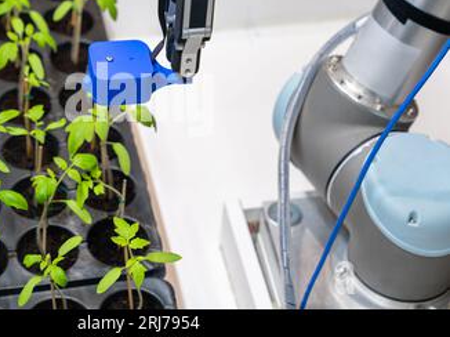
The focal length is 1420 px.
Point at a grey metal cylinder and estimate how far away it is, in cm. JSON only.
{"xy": [334, 127], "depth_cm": 156.6}
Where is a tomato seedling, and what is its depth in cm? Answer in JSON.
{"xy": [80, 4], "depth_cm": 177.7}
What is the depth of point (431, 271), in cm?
150.9
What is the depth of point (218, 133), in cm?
186.5
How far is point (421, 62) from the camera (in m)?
1.485
